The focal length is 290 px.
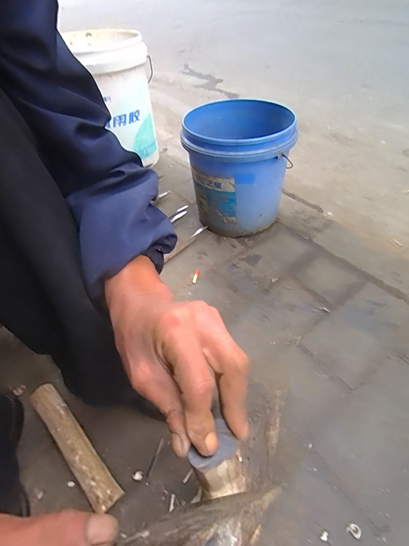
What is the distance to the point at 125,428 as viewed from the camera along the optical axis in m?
0.486

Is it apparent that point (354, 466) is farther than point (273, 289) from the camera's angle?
No

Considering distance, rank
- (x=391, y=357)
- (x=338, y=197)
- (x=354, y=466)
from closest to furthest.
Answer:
(x=354, y=466) → (x=391, y=357) → (x=338, y=197)

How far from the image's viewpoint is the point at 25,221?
23.3cm

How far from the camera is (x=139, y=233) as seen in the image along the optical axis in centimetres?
29.8

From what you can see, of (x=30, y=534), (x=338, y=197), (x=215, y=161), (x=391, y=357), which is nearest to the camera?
(x=30, y=534)

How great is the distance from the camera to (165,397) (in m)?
0.216

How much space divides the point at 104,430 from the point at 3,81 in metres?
0.480

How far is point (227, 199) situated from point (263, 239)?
0.510ft

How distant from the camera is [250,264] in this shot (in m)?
0.698

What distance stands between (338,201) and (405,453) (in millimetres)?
942

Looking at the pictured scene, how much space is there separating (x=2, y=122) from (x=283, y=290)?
550 millimetres

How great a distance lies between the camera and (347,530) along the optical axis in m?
0.374

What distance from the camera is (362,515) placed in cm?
38.2

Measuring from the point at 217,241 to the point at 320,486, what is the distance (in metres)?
0.546

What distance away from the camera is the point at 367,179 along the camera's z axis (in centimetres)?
121.8

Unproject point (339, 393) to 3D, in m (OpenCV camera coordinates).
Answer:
(0.230, 0.203, 0.483)

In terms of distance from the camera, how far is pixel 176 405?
0.700 feet

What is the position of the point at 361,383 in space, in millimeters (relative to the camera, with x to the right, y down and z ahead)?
(271, 189, 487)

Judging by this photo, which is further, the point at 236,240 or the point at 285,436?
the point at 236,240

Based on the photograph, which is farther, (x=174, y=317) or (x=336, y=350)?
(x=336, y=350)

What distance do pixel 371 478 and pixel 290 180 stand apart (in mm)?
1138

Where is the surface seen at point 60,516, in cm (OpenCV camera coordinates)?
(-7.6, 12.9, 16.4)
